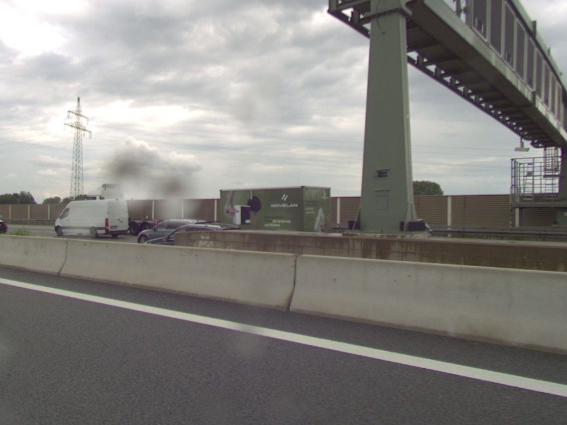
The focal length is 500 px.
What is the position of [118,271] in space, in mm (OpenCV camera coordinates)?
(-3244, 1142, 9452)

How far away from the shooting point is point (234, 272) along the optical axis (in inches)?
312

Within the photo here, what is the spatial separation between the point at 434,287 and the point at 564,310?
128 centimetres

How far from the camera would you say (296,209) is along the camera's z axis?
19.5m

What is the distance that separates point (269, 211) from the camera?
66.1 feet

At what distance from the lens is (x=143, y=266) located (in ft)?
29.9

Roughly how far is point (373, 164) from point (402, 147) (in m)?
0.56

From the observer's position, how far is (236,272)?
789cm

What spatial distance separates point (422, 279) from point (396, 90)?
12.2ft

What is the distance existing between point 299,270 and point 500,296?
2.55 metres

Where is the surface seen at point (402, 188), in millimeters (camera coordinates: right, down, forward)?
(1955, -391, 8670)

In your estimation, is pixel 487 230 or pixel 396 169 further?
pixel 487 230

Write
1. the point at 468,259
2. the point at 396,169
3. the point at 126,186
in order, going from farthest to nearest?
the point at 126,186 > the point at 396,169 > the point at 468,259

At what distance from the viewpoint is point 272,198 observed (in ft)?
66.0

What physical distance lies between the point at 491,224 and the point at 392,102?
28.1 metres

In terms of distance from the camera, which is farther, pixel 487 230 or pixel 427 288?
pixel 487 230

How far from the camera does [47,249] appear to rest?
36.2 ft

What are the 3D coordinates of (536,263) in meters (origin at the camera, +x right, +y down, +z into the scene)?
(3.28, 0.64, 7.09)

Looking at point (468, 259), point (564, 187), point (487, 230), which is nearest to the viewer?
point (468, 259)

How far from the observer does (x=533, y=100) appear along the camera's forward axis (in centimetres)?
1936

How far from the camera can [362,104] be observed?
8887mm

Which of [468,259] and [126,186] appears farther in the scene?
[126,186]

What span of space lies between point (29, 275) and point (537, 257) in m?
9.90
